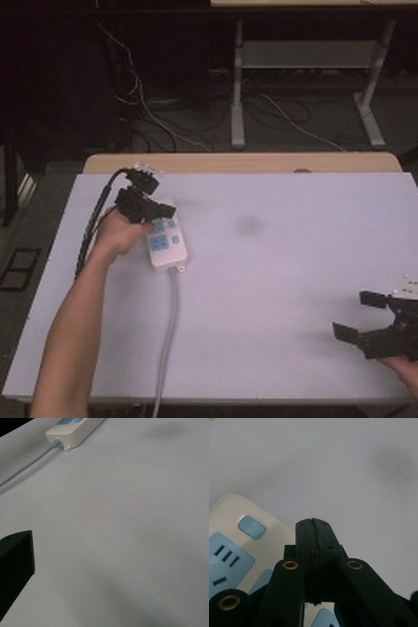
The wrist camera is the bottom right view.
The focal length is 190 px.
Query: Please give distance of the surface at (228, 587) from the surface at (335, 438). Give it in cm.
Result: approximately 19.2 centimeters
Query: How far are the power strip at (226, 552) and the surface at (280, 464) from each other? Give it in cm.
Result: approximately 10.8 centimeters
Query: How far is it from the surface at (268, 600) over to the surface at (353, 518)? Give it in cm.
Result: approximately 14.2 centimeters
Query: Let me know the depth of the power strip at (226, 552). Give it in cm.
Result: approximately 11.6 centimeters
